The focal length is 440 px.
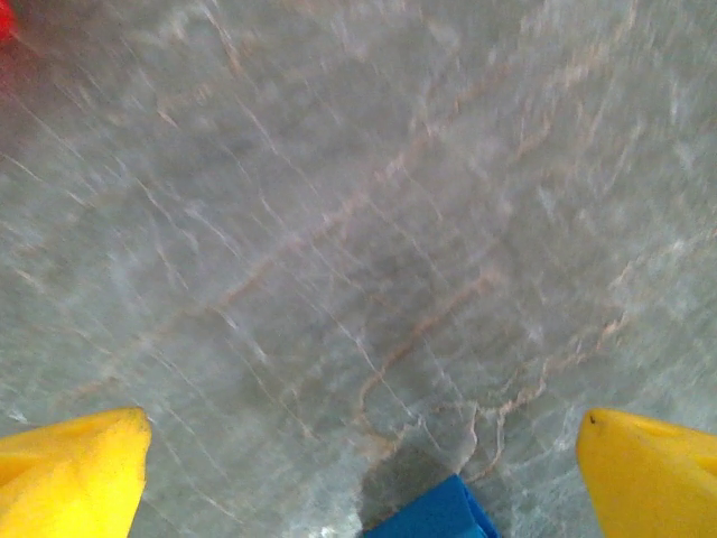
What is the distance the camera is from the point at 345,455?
0.479 feet

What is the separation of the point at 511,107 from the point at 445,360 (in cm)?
8.8

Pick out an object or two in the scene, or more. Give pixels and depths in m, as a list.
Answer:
- grey table (335, 224): 0.149 m

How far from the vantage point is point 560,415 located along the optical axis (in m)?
0.14

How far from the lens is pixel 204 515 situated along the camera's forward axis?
0.15m

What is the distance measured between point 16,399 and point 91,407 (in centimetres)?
2.8

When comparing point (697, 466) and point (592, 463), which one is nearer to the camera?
point (697, 466)

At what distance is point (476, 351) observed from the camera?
145 mm

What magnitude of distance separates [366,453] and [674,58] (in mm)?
167

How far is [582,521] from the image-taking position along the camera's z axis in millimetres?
141

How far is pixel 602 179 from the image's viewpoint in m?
0.14

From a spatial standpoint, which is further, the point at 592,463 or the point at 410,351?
the point at 410,351

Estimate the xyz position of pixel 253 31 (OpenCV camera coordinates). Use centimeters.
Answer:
(-3.9, -8.3, 15.4)

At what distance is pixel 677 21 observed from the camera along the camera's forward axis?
14.6cm

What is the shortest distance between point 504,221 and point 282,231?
75 mm

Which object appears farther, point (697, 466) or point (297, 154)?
point (297, 154)

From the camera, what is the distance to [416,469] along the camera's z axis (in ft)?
0.47

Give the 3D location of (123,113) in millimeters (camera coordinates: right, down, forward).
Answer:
(-86, -54, 155)
